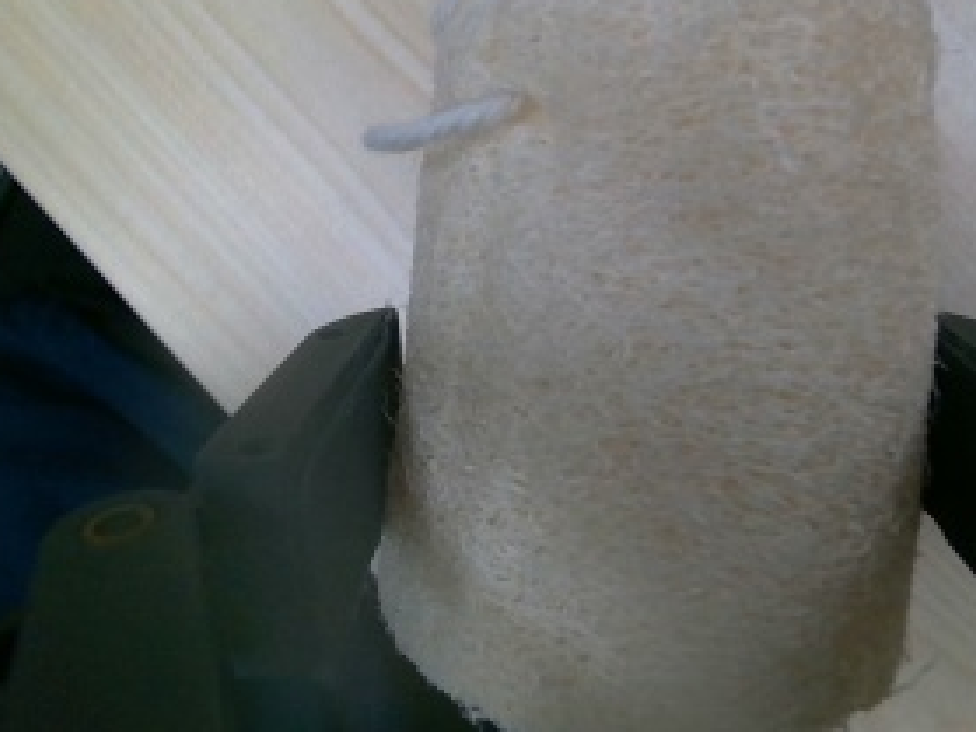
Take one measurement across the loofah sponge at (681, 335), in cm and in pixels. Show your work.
Actual span ≈ 4.8 cm
Endpoints: (409, 333), (933, 338)
Span in pixels = sqrt((933 - 409)^2 + (338 - 333)^2) = 524 px
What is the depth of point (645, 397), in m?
0.060
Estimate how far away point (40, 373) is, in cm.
26.3
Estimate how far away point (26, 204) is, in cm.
37.5
